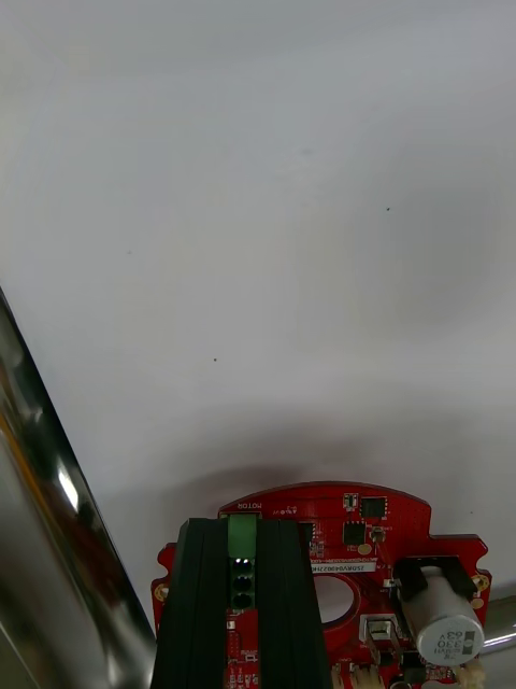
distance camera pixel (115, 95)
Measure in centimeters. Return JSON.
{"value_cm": 9.0}

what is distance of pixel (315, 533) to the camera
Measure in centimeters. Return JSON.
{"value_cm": 11.2}

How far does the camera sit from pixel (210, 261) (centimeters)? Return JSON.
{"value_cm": 10.4}

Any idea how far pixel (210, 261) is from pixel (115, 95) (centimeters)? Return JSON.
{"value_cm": 4.1}

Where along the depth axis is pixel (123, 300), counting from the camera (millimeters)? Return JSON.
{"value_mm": 105}

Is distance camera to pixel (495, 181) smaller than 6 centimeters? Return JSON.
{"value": false}

